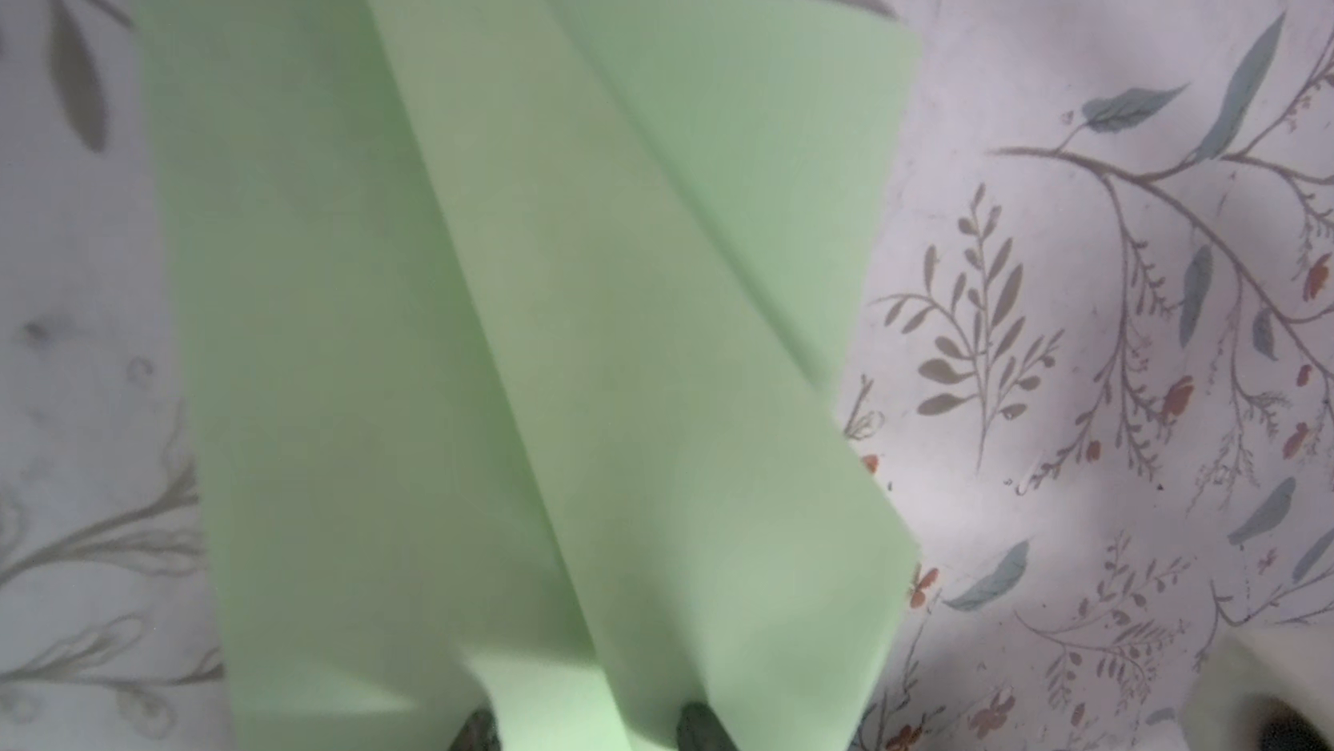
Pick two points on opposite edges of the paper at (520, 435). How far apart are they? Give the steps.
Physical size ≈ 10.1 cm
Edge pixels: (195, 435), (838, 435)
Size in the image = 838 - 195 = 643 px
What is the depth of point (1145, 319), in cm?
12.4
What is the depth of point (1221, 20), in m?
0.10
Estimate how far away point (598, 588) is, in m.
0.09
